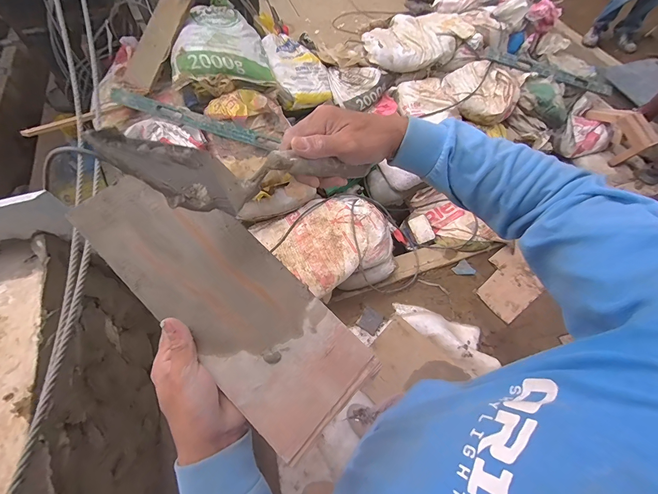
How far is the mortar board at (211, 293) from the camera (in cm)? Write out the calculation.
Edge pixels: (121, 178), (333, 417)
Actual size: about 33.7 cm
Size in pixels = sqrt((333 - 121)^2 + (417 - 178)^2) = 319 px
Focal length: about 310 px
Depth = focal length * actual size / size in pixels = 310 * 33.7 / 319 = 32.7 cm
